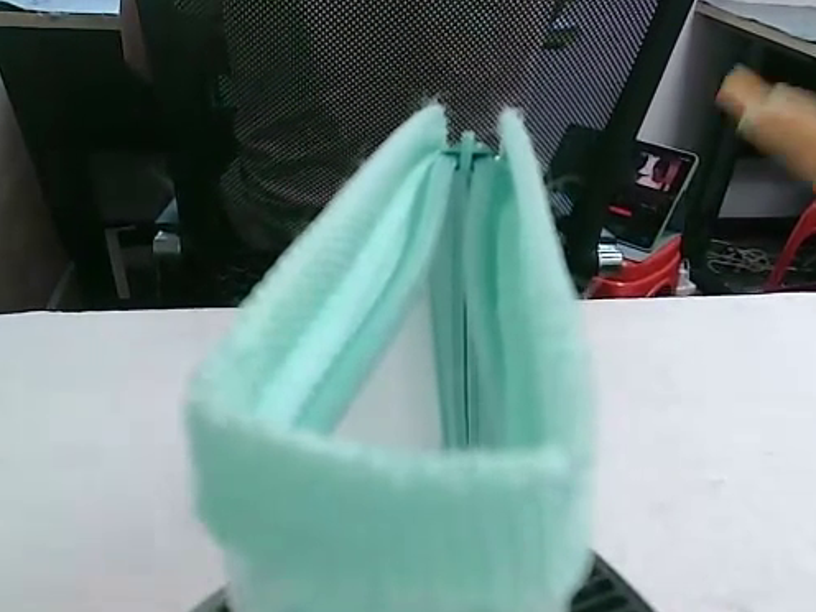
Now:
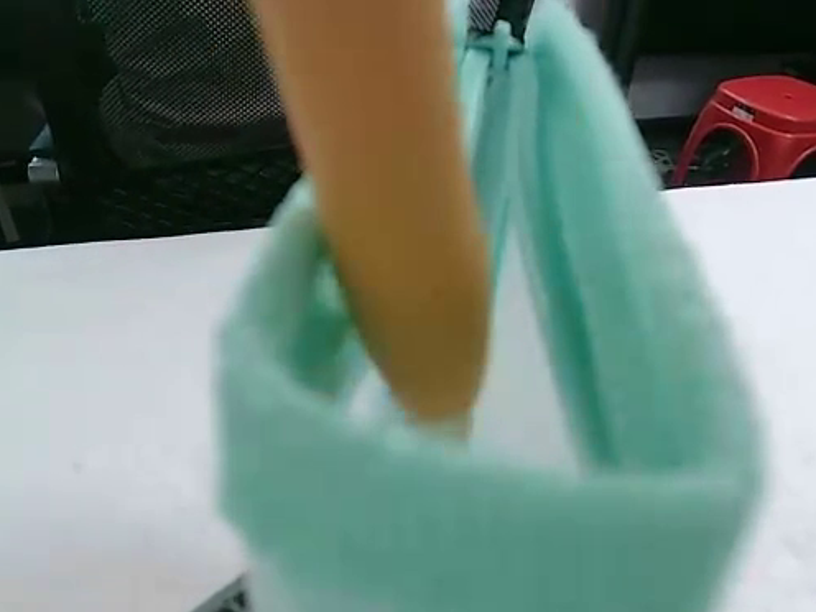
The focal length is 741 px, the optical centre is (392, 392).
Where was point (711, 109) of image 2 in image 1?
[813, 212]
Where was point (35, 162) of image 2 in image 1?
[160, 235]
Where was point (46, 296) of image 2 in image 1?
[172, 357]
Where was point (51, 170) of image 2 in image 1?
[174, 243]
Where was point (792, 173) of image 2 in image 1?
out of view
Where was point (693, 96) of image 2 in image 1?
[798, 197]
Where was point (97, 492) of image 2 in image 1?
[208, 548]
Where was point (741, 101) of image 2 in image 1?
out of view
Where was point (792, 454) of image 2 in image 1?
out of view
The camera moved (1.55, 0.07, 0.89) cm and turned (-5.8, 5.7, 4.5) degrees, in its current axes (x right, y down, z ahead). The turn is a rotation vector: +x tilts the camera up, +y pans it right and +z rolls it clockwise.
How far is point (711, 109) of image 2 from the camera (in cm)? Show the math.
In image 1: (813, 212)
Lens distortion: small
Corrected for the turn = (813, 212) rotated by (5.8, -5.7, -4.5) degrees = (714, 112)
Disparity in x = 714 - 711 = 3 px, too small to triangulate
Estimated depth ≈ 208.6 cm
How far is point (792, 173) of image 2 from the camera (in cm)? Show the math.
In image 1: out of view, so can't triangulate
Estimated depth ≈ 200.6 cm
